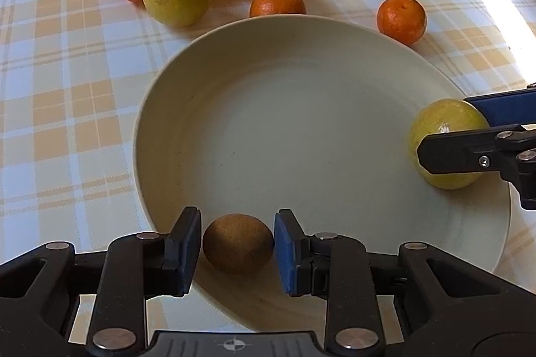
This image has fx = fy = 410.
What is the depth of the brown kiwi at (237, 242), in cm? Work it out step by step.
True size ≈ 2.2 cm
Endpoints: (236, 275), (239, 213)
Apparent size = √((239 − 236)² + (275 − 213)²) = 62 px
Depth = focal length × true size ÷ apparent size = 410 × 2.2 ÷ 62 = 14.5 cm
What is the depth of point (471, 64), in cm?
29.0
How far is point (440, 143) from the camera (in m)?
0.17
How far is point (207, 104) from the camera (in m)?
0.22
